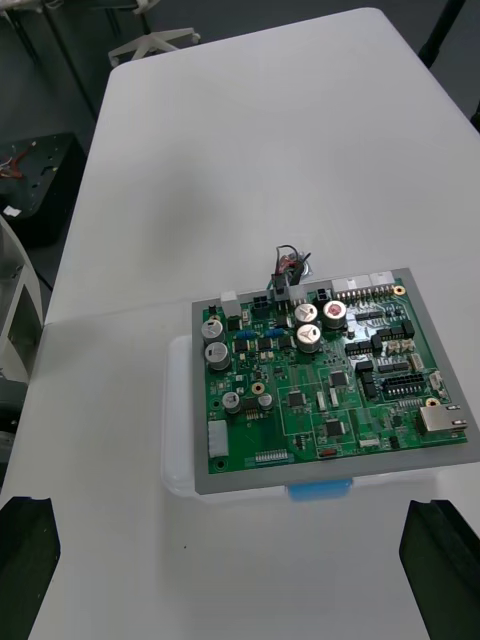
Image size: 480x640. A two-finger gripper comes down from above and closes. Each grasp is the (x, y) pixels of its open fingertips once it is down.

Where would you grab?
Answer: [[212, 312], [252, 302]]

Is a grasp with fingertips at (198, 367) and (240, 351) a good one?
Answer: Yes

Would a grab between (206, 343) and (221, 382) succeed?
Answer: No

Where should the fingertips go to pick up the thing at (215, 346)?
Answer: [[192, 372], [246, 346]]

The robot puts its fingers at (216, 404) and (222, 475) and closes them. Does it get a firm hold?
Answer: No

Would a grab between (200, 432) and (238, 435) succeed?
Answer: Yes

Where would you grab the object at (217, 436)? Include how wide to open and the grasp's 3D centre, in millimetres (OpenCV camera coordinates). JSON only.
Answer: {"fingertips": [[184, 439], [254, 437]], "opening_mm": 51, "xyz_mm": [-11, 84, 281]}

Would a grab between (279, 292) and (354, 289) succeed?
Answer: No

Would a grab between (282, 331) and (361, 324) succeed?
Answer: Yes

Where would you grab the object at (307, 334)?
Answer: [[281, 329], [361, 330]]

